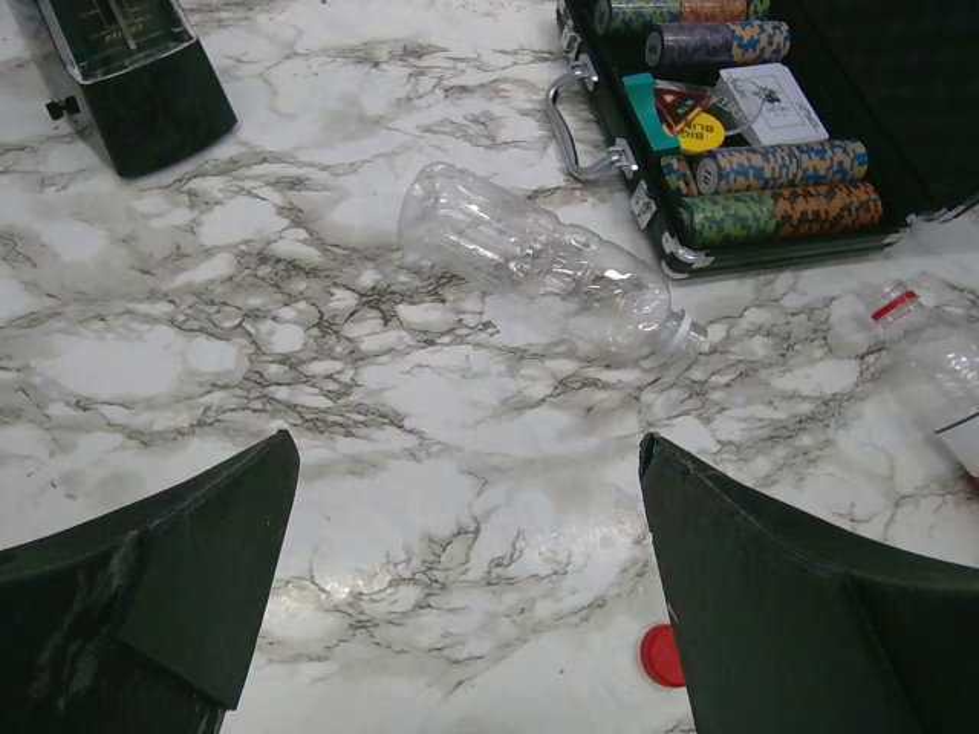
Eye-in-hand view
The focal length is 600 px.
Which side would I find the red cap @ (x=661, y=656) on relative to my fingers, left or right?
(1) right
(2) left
(1)
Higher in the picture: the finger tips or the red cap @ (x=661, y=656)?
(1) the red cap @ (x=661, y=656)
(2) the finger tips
(2)
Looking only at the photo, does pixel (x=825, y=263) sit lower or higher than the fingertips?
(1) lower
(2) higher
(2)
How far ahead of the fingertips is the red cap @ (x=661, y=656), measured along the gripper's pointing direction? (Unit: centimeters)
0.8 centimetres
